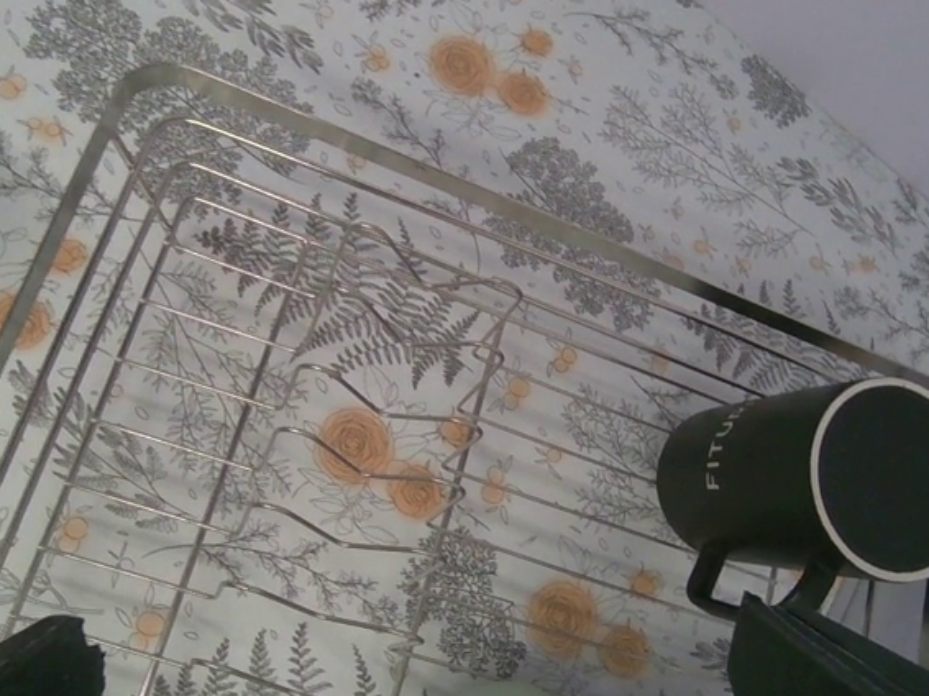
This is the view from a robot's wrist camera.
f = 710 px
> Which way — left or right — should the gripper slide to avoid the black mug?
left
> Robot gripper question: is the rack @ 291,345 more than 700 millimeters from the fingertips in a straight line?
no
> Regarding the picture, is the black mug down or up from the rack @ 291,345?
down
